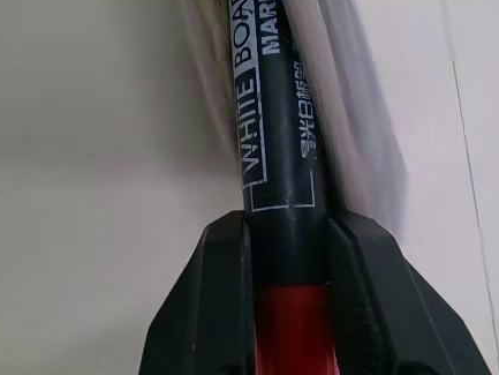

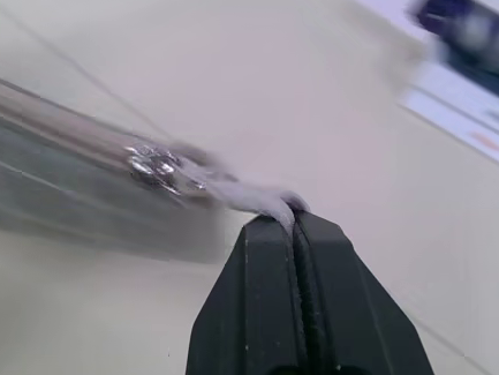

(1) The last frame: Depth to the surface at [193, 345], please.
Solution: 6.2 centimetres
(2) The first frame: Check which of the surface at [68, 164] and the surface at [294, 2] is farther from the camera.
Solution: the surface at [68, 164]
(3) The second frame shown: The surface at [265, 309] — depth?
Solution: 6.4 centimetres
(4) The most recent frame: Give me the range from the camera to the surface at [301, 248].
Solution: 7.7 centimetres
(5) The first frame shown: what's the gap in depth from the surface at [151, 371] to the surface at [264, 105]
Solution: 3.1 centimetres
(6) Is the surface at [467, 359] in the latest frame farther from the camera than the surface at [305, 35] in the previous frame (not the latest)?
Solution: yes
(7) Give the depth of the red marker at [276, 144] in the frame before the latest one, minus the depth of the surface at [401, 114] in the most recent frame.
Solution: -36.6 centimetres
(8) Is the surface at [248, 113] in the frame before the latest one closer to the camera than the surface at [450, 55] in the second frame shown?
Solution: yes
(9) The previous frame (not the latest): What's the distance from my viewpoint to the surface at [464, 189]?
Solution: 27.2 centimetres
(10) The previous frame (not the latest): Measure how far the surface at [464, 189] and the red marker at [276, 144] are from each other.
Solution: 22.0 centimetres
